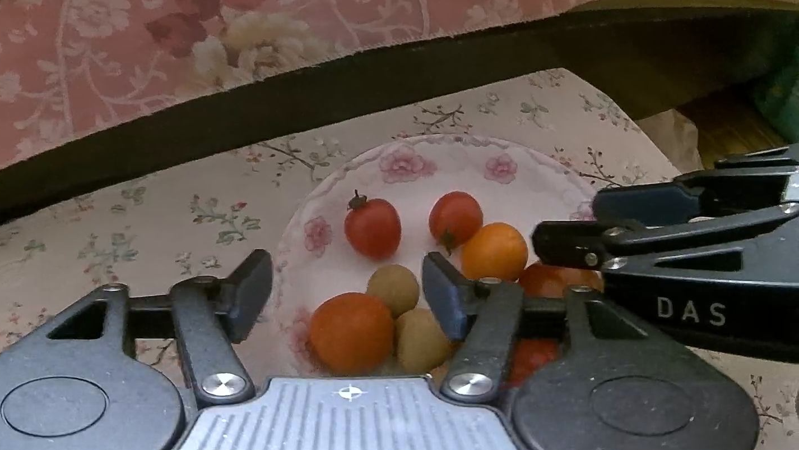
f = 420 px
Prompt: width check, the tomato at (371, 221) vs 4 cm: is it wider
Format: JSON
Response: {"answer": false}

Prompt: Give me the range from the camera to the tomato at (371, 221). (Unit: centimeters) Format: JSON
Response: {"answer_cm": 20.9}

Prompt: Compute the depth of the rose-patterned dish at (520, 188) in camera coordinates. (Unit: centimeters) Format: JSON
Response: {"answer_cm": 23.0}

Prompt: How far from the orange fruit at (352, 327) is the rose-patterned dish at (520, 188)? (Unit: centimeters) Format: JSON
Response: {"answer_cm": 13.1}

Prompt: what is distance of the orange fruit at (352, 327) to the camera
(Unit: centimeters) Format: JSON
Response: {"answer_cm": 16.0}

